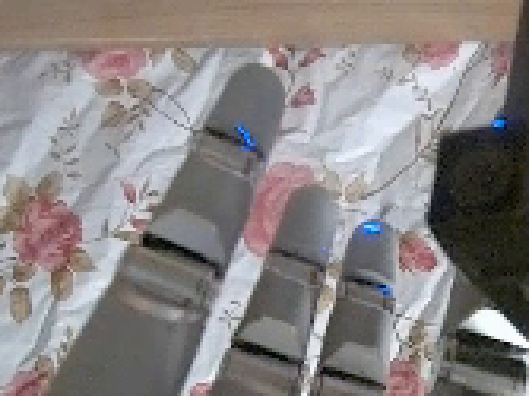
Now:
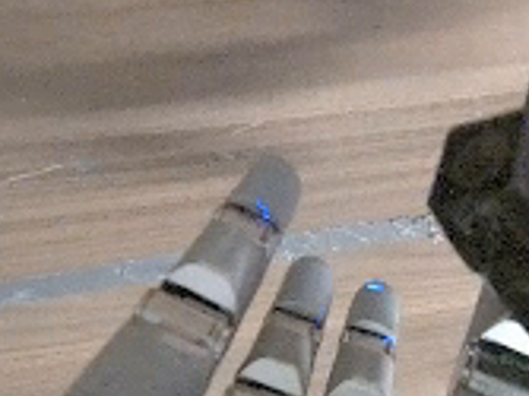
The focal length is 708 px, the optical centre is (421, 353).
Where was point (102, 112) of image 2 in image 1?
out of view
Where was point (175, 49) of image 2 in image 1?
out of view
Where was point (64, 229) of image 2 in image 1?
out of view
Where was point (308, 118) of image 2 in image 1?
out of view
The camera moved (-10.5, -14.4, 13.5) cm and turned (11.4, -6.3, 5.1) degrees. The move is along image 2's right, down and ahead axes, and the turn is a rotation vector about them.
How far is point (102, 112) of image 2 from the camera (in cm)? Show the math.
In image 1: out of view, so can't triangulate
Depth ≈ 20.0 cm
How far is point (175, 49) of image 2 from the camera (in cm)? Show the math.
In image 1: out of view, so can't triangulate
Depth ≈ 18.6 cm
